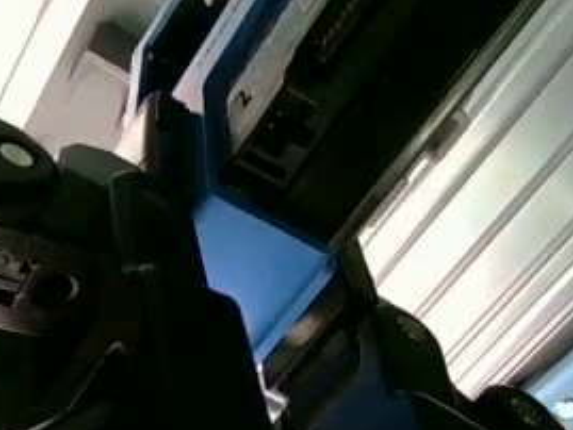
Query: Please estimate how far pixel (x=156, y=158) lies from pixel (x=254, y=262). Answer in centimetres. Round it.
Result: About 2cm, straight-line.
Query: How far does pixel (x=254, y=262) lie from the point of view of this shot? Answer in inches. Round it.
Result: 5in.
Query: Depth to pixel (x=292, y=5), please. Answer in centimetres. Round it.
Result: I'd say 14cm.
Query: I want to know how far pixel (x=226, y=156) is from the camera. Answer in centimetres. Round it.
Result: Depth: 14cm.
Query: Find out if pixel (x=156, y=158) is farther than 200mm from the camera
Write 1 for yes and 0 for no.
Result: 0
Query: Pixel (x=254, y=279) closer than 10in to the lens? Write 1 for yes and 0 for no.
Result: 1
